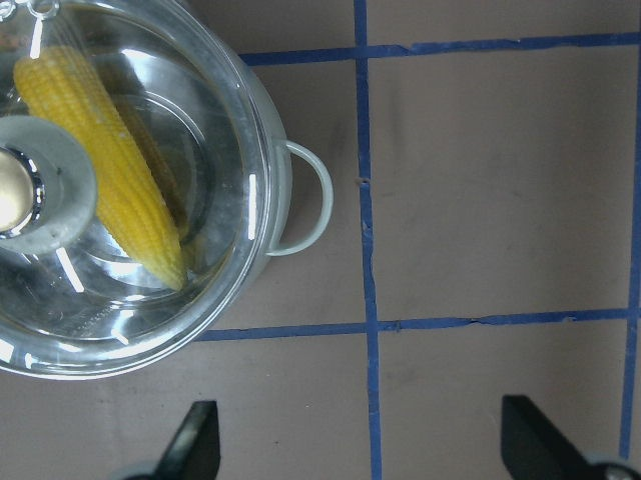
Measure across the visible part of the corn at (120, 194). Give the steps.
Real size ≈ 17.6 cm
Opposite edges: (41, 53), (174, 289)
Apparent size = √((174 - 41)² + (289 - 53)²) = 271 px
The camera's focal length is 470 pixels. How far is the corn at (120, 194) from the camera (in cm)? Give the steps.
Depth = focal length · real size / apparent size = 470 · 17.6 / 271 = 30.5 cm
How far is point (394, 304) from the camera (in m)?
0.416
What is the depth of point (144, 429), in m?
0.436
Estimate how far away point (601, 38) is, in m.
0.380
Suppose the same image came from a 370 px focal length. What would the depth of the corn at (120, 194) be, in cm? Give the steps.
Depth = focal length · real size / apparent size = 370 · 17.6 / 271 = 24.0 cm
